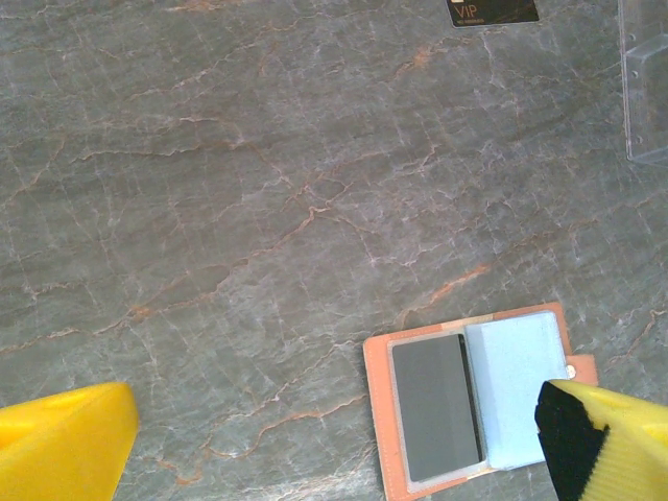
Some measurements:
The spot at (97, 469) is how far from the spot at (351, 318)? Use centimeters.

20.0 centimeters.

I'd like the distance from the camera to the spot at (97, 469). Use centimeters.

8.2 centimeters.

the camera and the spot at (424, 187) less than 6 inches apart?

Nope.

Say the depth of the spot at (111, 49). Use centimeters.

26.3 centimeters.

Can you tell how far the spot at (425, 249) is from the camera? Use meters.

0.292 meters.

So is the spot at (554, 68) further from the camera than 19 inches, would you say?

Nope.

